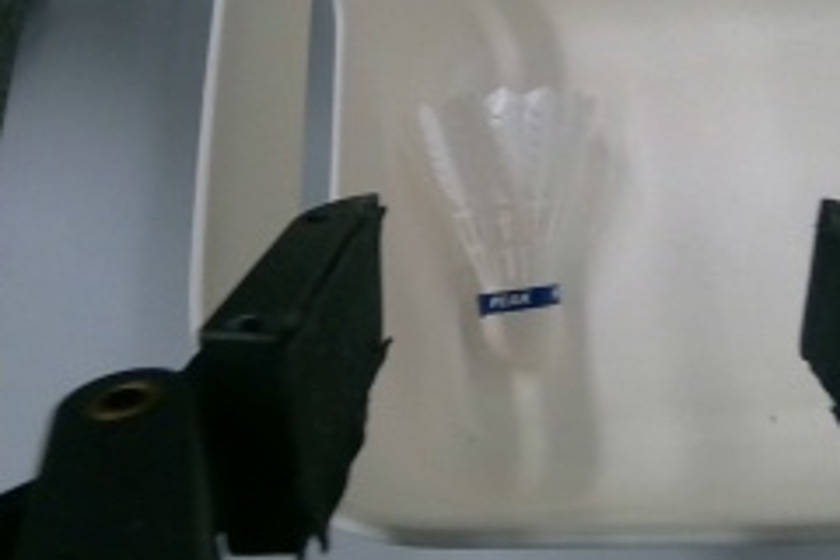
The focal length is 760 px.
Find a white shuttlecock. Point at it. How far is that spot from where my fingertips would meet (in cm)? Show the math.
Where the fingertips would meet: pixel (579, 250), depth ≈ 11.2 cm
White shuttlecock: pixel (509, 134), depth ≈ 22.8 cm
Ahead = object depth - fingertip depth = 22.8 - 11.2 = 11.6 cm
Right of the fingertips ≈ -1.2 cm
Down from the fingertips ≈ -2.6 cm
Total distance = sqrt(ahead^2 + right^2 + down^2) = sqrt(11.6^2 + (-1.2)^2 + (-2.6)^2) = 11.9 cm
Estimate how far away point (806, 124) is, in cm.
27.0
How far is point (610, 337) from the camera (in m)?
0.245
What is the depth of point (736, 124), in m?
0.271
